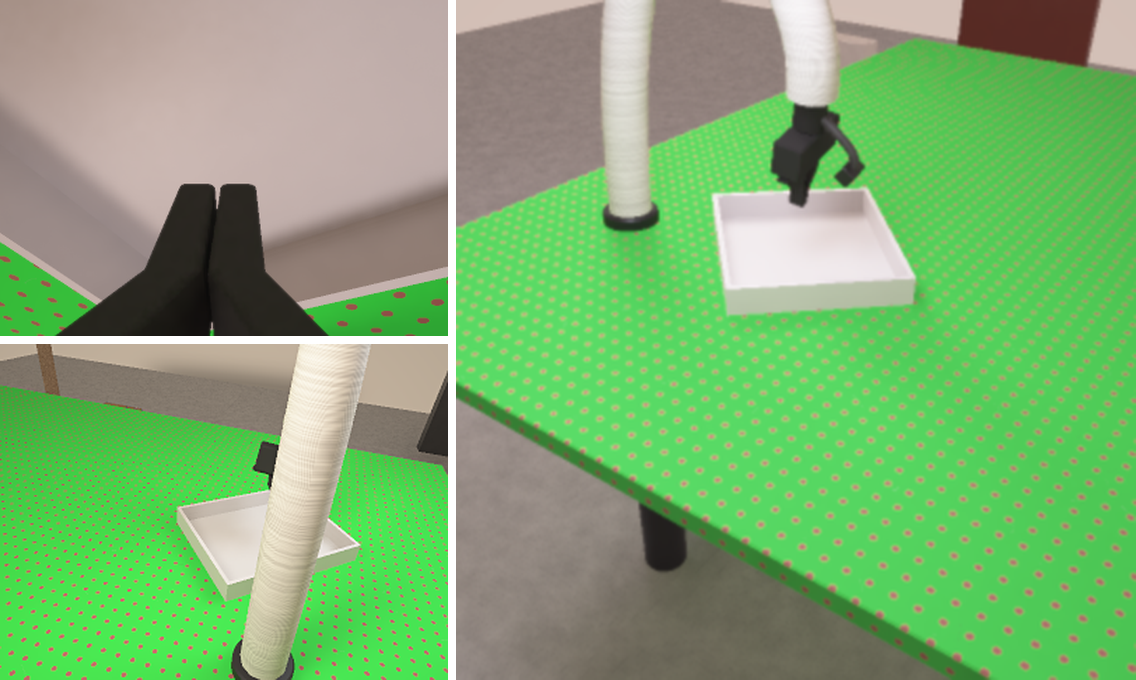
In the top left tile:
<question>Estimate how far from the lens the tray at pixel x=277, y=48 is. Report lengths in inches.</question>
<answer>Somewhere near 6.3 inches.</answer>
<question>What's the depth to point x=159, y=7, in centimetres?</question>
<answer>Roughly 15.9 centimetres.</answer>
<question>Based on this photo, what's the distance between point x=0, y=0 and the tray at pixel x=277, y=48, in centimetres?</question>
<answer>They're about 10.7 centimetres apart.</answer>
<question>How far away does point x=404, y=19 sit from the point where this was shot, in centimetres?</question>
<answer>About 14.2 centimetres.</answer>
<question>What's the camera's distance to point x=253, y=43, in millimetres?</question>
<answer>It's about 161 millimetres away.</answer>
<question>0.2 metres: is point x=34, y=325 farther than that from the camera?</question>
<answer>Yes</answer>
